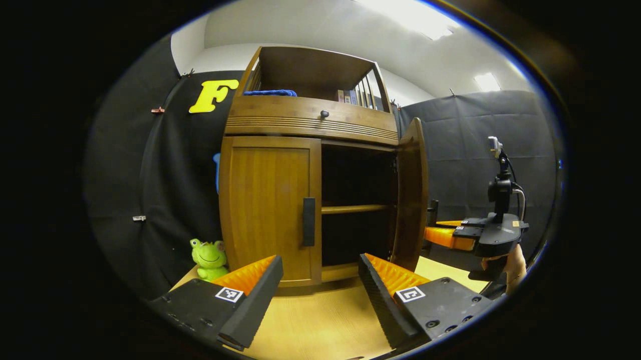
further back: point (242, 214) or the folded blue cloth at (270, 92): the folded blue cloth at (270, 92)
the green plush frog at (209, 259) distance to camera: 39 cm
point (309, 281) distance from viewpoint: 44 cm
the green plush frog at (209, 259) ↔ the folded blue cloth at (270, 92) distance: 69 cm
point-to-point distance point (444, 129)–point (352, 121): 108 cm
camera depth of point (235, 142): 38 cm
